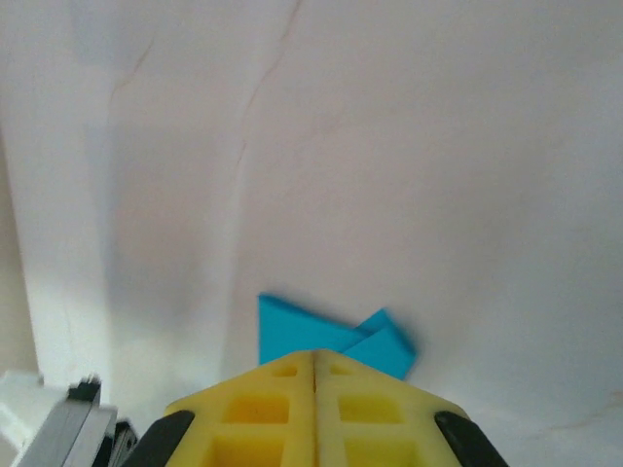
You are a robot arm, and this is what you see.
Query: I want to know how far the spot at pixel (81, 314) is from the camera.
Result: The spot at pixel (81, 314) sits about 40.3cm away.
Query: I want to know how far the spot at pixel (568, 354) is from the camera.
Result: The spot at pixel (568, 354) sits about 10.3cm away.
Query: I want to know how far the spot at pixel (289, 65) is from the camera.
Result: The spot at pixel (289, 65) sits about 15.9cm away.
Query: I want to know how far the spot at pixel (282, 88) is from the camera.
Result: The spot at pixel (282, 88) sits about 16.3cm away.
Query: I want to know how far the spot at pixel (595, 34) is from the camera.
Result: The spot at pixel (595, 34) sits about 9.1cm away.
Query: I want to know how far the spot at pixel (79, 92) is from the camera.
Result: The spot at pixel (79, 92) sits about 32.8cm away.
